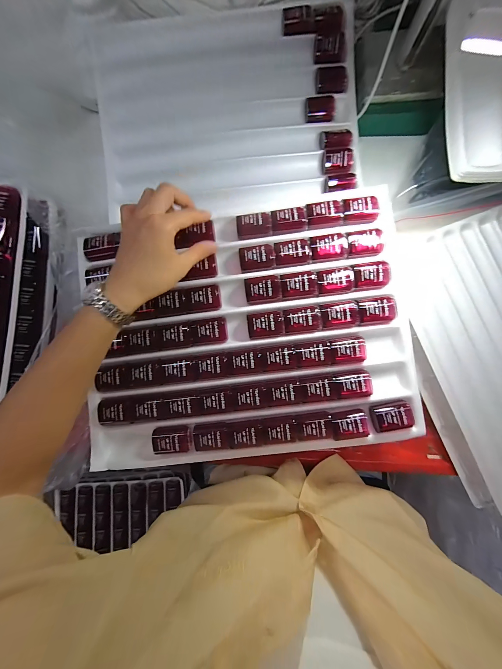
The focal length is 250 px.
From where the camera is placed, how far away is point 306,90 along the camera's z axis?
1.277ft

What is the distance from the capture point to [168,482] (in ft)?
2.028

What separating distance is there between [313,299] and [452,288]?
0.228 metres

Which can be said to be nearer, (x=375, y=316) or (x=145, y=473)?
(x=375, y=316)

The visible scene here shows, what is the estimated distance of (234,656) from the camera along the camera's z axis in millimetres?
146

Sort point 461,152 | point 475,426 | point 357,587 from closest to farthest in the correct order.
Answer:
point 357,587 < point 461,152 < point 475,426

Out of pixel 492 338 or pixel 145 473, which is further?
pixel 145 473

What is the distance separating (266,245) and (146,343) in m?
0.188

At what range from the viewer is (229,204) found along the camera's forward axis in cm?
40.4

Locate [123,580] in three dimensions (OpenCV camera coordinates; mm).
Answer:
(-98, 189, 188)

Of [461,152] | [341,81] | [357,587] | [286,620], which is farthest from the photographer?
[341,81]

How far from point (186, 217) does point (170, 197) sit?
2.6 centimetres

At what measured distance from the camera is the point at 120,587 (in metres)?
0.183

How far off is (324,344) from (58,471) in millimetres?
416

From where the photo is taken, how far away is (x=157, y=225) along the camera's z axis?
0.232 meters

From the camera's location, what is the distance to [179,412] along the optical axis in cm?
29.1

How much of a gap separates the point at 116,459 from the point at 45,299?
0.865 feet

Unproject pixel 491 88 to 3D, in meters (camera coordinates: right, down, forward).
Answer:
(0.275, -0.282, 0.280)

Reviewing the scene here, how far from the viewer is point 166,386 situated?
0.958ft

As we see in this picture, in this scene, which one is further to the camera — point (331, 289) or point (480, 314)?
point (480, 314)

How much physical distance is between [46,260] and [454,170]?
1.840 ft

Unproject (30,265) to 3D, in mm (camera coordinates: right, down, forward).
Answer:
(-321, -100, 356)

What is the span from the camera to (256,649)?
0.149m
